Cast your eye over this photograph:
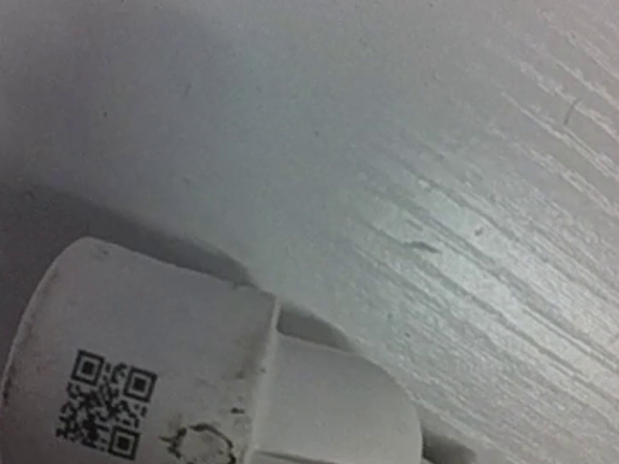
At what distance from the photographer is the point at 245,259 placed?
0.314ft

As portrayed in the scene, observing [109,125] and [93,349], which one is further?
[109,125]

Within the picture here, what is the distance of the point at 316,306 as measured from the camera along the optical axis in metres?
0.096

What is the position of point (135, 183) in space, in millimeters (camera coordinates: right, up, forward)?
(-29, 8, 94)

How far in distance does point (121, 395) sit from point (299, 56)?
59mm

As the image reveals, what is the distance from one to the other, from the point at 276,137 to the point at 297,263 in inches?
0.82

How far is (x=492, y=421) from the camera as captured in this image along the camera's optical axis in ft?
0.324

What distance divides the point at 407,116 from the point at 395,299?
1.20 inches

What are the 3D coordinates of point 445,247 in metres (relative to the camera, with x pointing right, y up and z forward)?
(0.023, -0.003, 0.096)

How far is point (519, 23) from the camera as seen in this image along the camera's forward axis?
94 mm

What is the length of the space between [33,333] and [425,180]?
0.064 meters

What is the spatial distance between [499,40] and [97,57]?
6.9 centimetres

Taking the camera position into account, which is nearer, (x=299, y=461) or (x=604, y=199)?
(x=299, y=461)

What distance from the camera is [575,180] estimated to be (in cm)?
9.6

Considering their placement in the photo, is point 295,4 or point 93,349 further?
point 295,4

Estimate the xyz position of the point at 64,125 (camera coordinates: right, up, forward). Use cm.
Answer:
(-4.2, 1.8, 9.3)

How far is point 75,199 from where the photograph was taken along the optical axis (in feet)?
0.310

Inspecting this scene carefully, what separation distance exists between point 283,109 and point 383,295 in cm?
3.5

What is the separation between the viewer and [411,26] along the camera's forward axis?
3.68 inches

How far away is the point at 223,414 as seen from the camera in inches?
2.58

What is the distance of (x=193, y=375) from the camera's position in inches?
2.64
